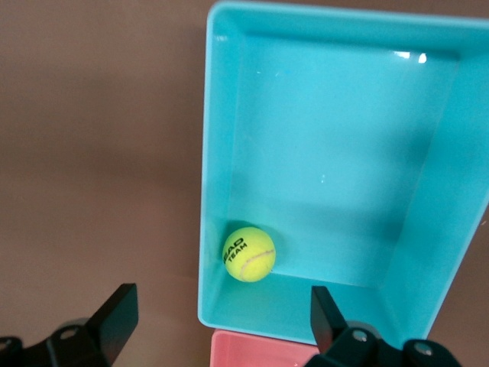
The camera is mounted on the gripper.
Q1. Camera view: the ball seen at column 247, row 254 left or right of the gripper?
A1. The answer is right.

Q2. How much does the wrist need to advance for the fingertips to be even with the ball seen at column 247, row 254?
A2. It's 179 mm.

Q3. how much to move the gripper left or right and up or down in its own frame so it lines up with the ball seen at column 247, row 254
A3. Go 14 mm right and 42 mm down.

